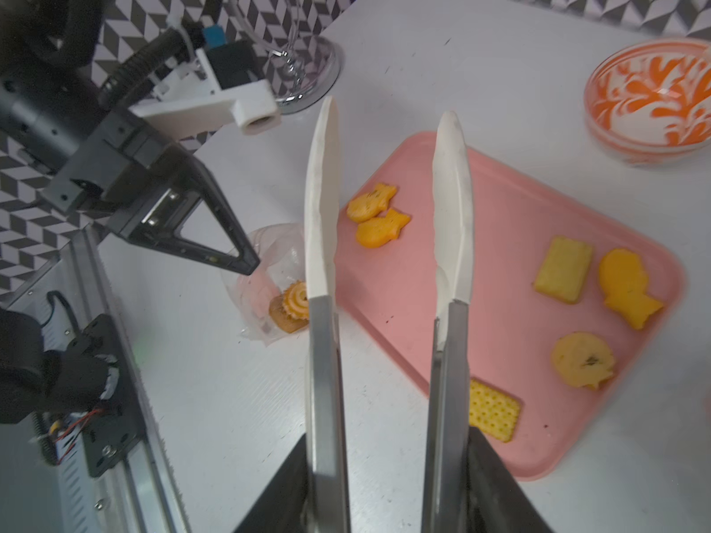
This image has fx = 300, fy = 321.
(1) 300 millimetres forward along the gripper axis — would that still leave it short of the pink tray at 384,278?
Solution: no
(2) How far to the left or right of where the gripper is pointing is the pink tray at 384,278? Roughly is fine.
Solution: About 13 millimetres right.
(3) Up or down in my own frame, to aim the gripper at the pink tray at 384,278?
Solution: Move the gripper down.
